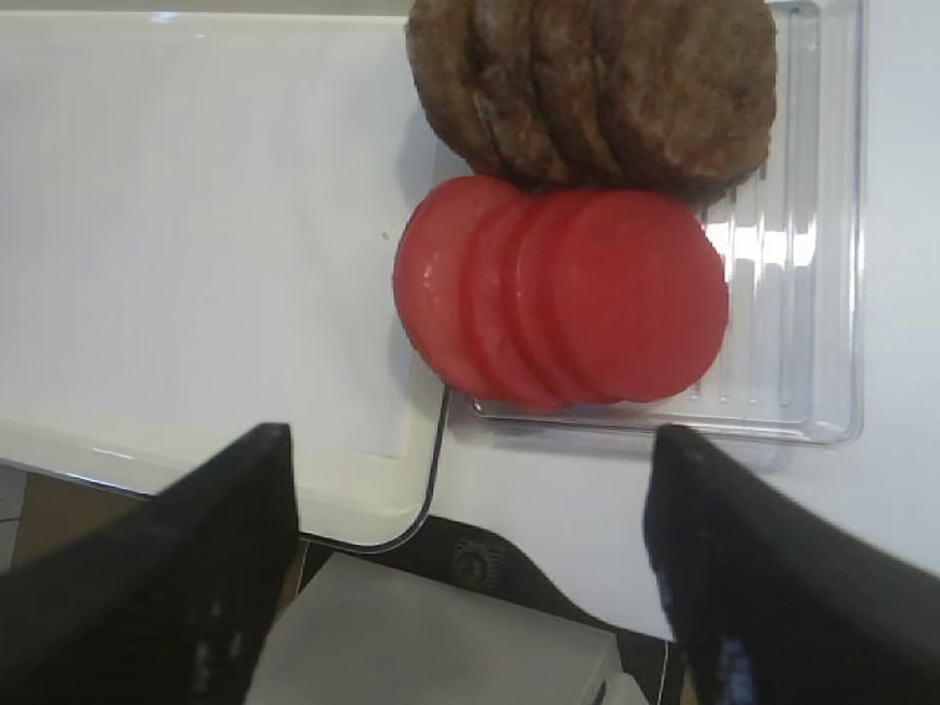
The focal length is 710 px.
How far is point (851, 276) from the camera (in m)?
0.282
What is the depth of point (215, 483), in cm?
9.5
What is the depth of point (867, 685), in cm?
6.0
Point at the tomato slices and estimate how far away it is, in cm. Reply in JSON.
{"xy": [566, 294], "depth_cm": 24.9}
